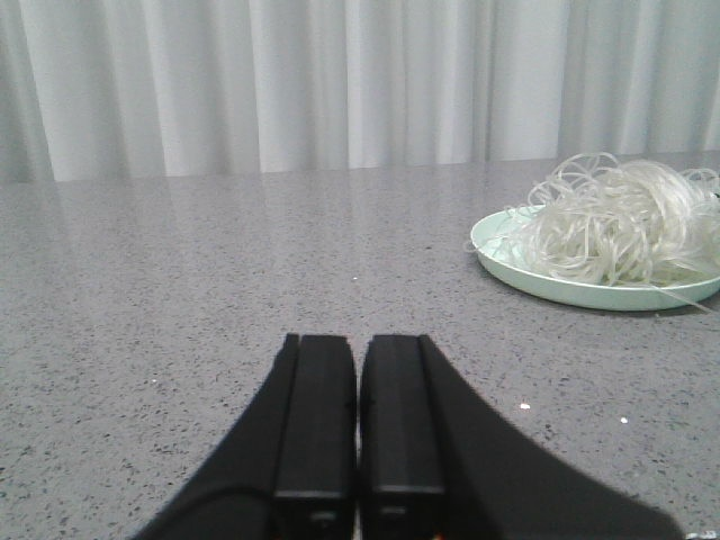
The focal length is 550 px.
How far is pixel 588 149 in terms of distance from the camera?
0.83 metres

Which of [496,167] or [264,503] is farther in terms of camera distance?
[496,167]

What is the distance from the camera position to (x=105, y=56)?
29.42 inches

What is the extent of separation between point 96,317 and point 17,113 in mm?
546

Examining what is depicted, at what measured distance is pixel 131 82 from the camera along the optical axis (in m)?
0.75

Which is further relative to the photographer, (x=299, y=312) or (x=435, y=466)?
(x=299, y=312)

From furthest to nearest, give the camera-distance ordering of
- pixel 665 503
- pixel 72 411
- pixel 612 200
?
pixel 612 200, pixel 72 411, pixel 665 503

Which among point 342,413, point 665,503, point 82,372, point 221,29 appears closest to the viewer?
point 342,413

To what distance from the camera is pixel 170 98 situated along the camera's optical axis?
0.75m

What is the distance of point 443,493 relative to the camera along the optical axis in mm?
75

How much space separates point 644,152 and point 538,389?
26.11 inches

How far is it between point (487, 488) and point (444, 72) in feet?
2.46

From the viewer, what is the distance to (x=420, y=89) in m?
0.78

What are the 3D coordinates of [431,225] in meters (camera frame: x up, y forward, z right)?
(0.019, 0.535, 0.069)

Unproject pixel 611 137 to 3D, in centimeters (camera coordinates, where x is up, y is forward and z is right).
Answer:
(15.8, 81.9, 37.0)

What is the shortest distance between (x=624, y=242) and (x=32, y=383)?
35.7 centimetres

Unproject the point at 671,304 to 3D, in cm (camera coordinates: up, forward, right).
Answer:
(-3.7, 34.5, 19.2)

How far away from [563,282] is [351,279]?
0.15m

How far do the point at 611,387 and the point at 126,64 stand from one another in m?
0.71

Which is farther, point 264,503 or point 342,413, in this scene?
point 342,413

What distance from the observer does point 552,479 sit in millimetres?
69

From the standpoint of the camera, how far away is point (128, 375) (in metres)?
0.31

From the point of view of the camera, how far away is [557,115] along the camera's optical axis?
31.08 inches
